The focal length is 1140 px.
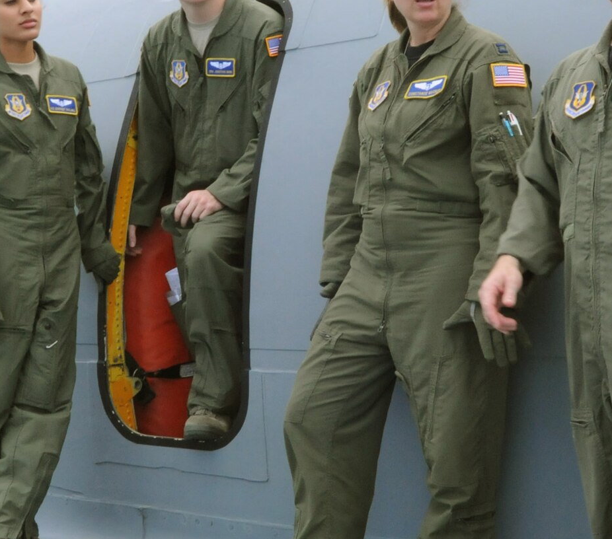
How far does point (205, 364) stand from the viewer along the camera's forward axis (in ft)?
12.5

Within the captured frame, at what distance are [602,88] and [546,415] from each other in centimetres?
90

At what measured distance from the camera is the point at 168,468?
387 cm

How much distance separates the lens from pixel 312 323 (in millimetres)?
3431

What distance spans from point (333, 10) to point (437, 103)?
2.57ft

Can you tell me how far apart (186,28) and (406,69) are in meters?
1.20

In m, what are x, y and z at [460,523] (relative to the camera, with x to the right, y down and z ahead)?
(0.39, 0.64, 2.90)

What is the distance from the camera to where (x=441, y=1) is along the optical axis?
119 inches

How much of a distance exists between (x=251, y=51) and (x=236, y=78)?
110 millimetres

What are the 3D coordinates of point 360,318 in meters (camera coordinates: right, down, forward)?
(0.15, 0.13, 3.06)

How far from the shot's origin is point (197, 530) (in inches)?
148

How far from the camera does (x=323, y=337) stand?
10.3 ft

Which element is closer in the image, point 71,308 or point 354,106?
point 354,106

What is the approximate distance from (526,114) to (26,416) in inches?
78.4

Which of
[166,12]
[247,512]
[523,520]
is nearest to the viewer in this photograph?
[523,520]

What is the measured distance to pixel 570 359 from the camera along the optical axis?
97.7 inches

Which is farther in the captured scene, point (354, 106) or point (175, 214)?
point (175, 214)

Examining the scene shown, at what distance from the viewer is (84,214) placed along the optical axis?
4.08m

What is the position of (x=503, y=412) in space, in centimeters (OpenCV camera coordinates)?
(51, 37, 293)

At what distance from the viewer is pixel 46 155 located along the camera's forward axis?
3.93 metres

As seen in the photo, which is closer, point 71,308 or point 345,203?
point 345,203

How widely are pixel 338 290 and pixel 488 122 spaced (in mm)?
666

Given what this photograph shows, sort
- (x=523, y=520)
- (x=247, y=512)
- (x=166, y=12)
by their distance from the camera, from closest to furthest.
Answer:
(x=523, y=520) → (x=247, y=512) → (x=166, y=12)
